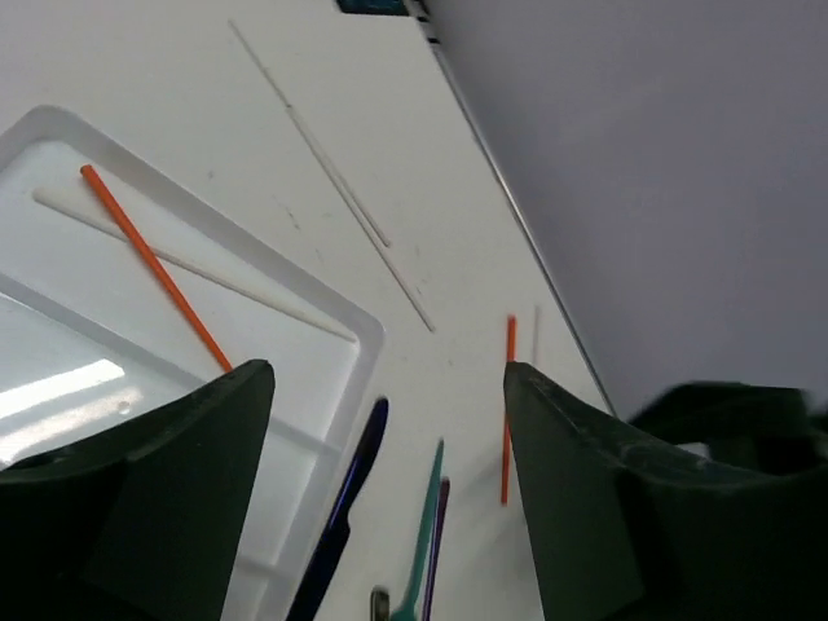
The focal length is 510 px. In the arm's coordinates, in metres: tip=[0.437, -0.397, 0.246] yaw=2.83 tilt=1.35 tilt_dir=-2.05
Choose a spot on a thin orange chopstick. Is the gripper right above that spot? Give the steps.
Thin orange chopstick: at (87, 171)
Spot straight below the gripper: (181, 455)
Error right in the picture ≈ -0.090 m
Error up in the picture ≈ 0.161 m
Picture right, in the arm's axes = (cos(yaw), sin(yaw)) = (cos(2.83), sin(2.83)) = (-0.952, 0.307)
Picture up, in the arm's axes = (-sin(yaw), cos(yaw)) = (-0.307, -0.952)
Move = error right · picture right + error up · picture up = -0.090 · (-0.952, 0.307) + 0.161 · (-0.307, -0.952) = (0.036, -0.181) m
New position = tip + move = (0.437, -0.397) + (0.036, -0.181) = (0.473, -0.578) m
Distance to move = √(0.036² + (-0.181)²) = 0.185 m
Lined up (within 0.02 m)? 0.185 ≥ 0.02, so no
